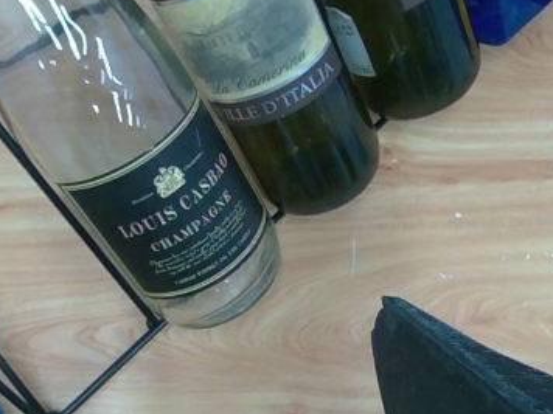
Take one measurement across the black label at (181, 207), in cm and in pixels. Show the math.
Actual size ≈ 7.2 cm
Opposite edges: (112, 250), (242, 170)
Size in the image = sqrt((242 - 112)^2 + (250 - 170)^2) = 153 px
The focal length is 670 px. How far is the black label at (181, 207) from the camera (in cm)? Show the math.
Distance from the camera = focal length * actual size / size in the image = 670 * 7.2 / 153 = 31.5 cm
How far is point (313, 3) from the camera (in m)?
0.312
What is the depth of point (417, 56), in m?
0.361
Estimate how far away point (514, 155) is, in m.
0.421
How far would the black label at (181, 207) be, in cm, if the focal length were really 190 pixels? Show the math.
Distance from the camera = focal length * actual size / size in the image = 190 * 7.2 / 153 = 8.9 cm
